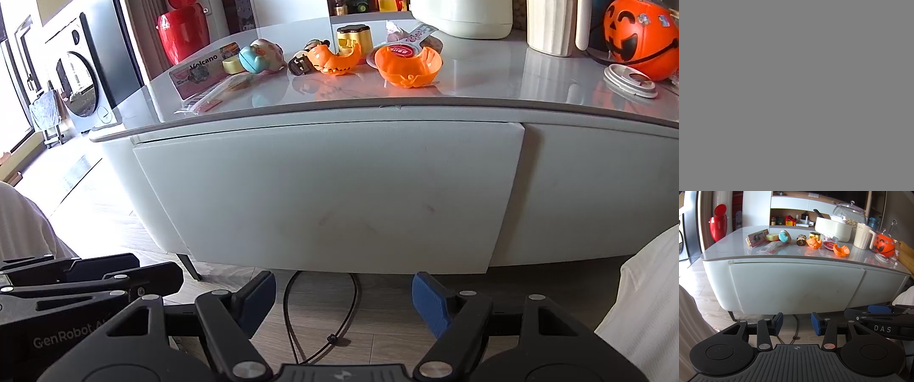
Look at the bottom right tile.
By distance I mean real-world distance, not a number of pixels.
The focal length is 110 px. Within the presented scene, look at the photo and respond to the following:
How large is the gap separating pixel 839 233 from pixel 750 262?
0.44 metres

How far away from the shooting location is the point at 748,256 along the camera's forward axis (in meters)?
0.27

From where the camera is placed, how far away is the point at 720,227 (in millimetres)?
1027

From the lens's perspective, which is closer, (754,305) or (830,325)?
(830,325)

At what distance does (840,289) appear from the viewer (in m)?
0.38

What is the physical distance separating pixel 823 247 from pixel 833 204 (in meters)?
1.50

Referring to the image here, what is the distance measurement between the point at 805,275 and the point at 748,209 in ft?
5.42

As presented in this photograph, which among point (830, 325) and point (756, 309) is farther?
point (756, 309)

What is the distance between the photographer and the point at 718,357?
0.133 ft

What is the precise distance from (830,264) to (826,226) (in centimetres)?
34.0

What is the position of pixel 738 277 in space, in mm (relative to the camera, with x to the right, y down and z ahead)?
(-177, -29, 303)

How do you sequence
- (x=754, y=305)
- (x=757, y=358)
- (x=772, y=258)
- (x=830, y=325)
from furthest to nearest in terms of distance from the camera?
1. (x=754, y=305)
2. (x=772, y=258)
3. (x=830, y=325)
4. (x=757, y=358)

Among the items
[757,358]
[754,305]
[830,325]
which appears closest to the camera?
[757,358]

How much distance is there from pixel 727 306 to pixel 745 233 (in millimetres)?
379

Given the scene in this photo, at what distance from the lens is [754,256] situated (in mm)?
274

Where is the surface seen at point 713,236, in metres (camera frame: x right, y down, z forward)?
(-1.145, -0.696, 1.062)

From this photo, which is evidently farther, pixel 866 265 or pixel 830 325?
pixel 866 265

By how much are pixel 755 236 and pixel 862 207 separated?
7.067 feet

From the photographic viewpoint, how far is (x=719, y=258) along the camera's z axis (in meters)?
0.26

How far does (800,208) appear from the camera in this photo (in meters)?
1.37

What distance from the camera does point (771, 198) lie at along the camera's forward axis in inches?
47.49

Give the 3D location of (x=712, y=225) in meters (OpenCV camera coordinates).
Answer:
(-1.098, -0.810, 0.945)

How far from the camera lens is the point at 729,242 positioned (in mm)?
367
